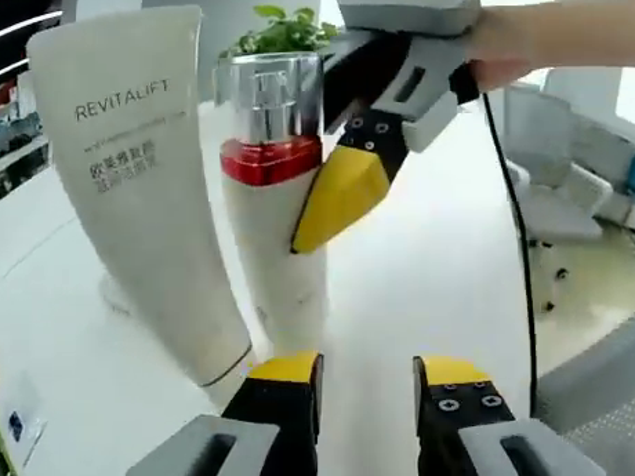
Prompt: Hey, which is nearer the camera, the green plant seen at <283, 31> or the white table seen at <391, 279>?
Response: white table

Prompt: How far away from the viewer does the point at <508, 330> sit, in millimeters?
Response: 174

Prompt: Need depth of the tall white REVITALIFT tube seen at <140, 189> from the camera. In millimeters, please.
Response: 78

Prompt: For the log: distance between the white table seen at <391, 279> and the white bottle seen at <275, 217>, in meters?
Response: 0.145

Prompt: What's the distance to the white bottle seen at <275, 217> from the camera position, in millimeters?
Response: 117

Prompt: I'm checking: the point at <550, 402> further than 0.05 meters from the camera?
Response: yes

